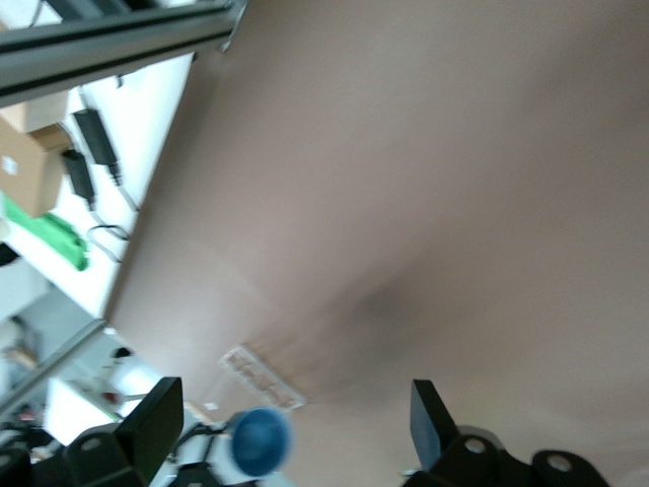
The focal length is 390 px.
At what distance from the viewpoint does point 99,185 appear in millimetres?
884

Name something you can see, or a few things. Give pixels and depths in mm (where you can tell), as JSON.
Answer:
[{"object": "distant cup", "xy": [260, 441]}, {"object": "rack", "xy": [262, 375], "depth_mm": 1056}]

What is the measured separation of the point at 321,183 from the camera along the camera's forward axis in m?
0.617

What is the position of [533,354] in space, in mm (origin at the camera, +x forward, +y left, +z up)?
(626, -332, -176)

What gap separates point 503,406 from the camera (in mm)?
723

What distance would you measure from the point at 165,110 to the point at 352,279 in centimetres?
43.9

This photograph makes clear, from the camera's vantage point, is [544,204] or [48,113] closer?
[544,204]

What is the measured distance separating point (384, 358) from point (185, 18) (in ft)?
2.172

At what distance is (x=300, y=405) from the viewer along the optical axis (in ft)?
3.460

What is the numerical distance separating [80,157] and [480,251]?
80.3 cm

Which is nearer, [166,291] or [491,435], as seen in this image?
[491,435]

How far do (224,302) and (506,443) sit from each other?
26.68 inches

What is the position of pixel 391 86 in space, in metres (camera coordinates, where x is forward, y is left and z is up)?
(0.488, -0.081, 0.198)

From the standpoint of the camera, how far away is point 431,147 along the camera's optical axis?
0.510 m

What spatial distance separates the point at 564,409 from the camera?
66.2cm

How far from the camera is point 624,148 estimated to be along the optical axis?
419 millimetres

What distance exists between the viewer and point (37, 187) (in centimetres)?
82.6

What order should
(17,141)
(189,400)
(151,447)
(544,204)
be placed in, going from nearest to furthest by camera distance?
(151,447), (544,204), (17,141), (189,400)
